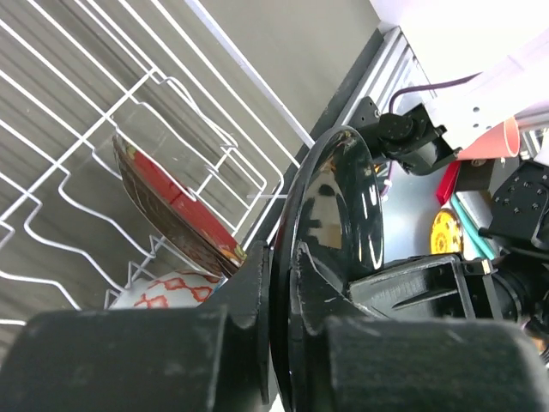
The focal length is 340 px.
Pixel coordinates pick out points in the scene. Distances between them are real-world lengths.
| distance from pixel (143, 99) to pixel (516, 179) | 37.2 centimetres |
| pixel (516, 179) vs pixel (185, 223) nearer camera | Pixel (185, 223) |
| pixel (143, 99) distance to camera | 34.0 centimetres |
| lens-to-pixel (456, 87) distance | 42.6 centimetres |
| pixel (185, 223) distance from pixel (430, 243) | 62.0 centimetres |
